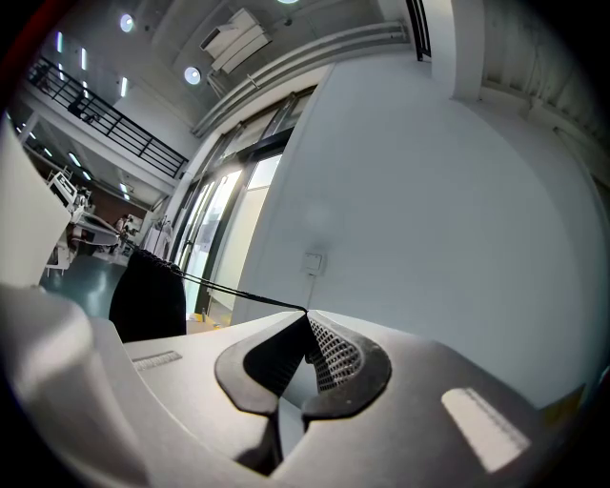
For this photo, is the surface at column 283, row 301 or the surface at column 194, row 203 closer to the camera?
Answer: The surface at column 283, row 301
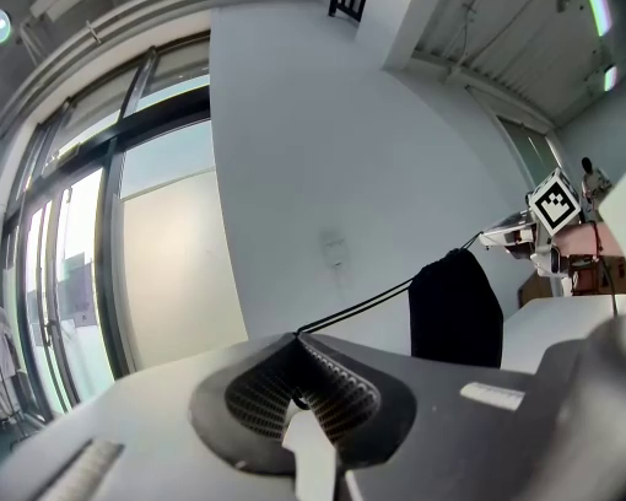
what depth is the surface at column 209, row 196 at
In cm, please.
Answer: ~100.8 cm
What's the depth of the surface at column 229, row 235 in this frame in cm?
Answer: ~62.5 cm
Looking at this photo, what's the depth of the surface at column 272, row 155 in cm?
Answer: ~71.4 cm
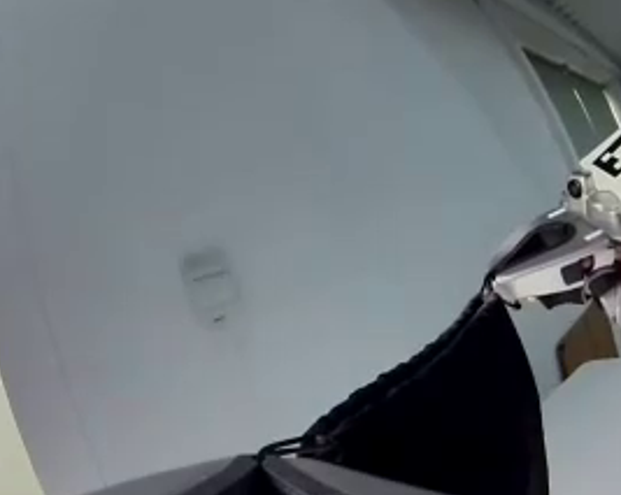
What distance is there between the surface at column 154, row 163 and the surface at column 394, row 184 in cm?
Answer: ~58.4 cm
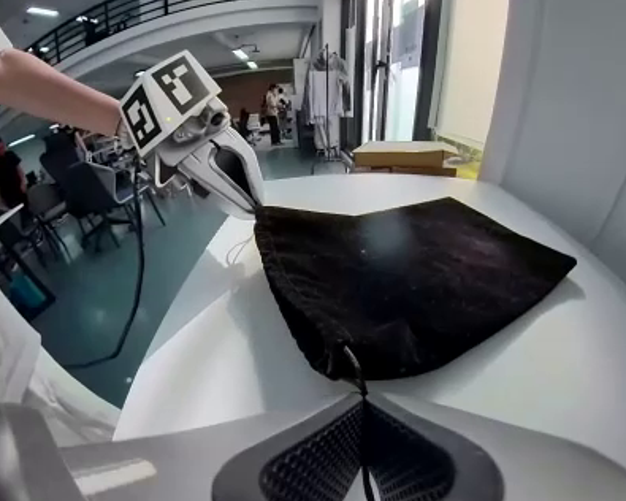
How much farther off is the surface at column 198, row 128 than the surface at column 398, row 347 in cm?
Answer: ~9.4 cm
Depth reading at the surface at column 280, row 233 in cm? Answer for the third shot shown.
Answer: ~70.6 cm
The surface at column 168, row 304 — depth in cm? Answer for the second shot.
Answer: ~87.3 cm
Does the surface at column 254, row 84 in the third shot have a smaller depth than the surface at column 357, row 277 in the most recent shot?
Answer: No
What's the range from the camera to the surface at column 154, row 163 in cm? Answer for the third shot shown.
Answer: ~61.6 cm
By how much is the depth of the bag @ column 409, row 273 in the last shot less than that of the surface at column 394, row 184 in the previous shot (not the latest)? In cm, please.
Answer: 67.5 cm
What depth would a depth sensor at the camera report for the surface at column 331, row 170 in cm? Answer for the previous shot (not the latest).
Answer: ~81.6 cm
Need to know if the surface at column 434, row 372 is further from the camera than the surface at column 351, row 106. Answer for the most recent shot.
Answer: No
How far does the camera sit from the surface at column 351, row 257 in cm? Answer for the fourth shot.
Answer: ~26.1 cm
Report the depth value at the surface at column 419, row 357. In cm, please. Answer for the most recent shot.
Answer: ~14.9 cm
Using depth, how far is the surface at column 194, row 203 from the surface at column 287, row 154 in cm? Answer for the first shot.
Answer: ~289.4 cm
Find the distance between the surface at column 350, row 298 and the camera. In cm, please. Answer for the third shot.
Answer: ~74.4 cm
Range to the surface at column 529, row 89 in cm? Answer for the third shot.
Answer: ~170.6 cm
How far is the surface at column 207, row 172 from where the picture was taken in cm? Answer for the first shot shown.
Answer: ~262.8 cm
